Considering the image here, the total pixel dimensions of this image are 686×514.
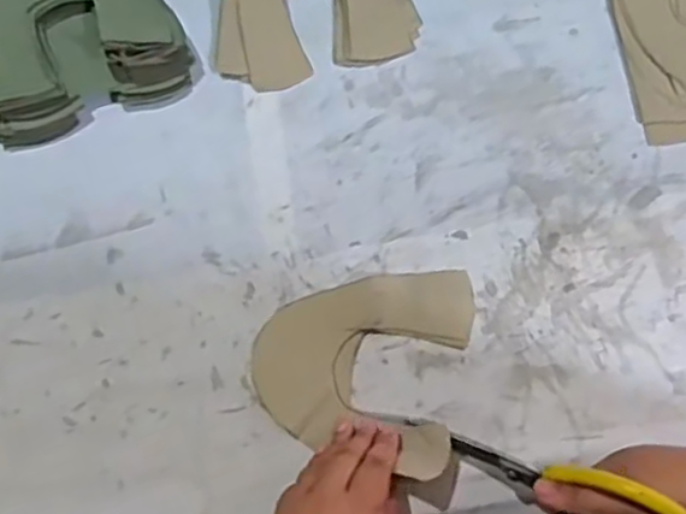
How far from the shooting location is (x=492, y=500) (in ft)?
1.842

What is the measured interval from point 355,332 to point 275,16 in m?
0.294

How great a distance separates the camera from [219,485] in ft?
1.904

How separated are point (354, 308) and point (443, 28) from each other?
10.67 inches

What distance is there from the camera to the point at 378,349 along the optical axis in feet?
1.969

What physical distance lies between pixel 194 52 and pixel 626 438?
479mm

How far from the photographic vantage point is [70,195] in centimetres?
66.6

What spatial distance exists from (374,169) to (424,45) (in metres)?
0.129

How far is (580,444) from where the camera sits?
22.43 inches

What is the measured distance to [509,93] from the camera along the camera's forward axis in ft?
2.208

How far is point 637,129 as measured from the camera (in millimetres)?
651

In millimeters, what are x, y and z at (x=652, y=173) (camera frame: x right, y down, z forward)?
(258, -69, 634)

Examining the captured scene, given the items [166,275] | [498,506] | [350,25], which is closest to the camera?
[498,506]

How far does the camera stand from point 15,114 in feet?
2.149

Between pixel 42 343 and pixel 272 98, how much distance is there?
0.273 m

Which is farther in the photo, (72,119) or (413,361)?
(72,119)

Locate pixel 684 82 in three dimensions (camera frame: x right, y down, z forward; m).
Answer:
(0.294, -0.150, 0.653)

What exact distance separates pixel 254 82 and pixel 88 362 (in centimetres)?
27.0

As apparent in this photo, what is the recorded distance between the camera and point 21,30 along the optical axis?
67.2 cm

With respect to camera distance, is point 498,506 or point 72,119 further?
point 72,119

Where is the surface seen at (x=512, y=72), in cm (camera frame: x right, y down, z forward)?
(15.0, -16.3, 67.9)

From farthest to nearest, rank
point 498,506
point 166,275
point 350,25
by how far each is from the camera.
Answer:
point 350,25 → point 166,275 → point 498,506
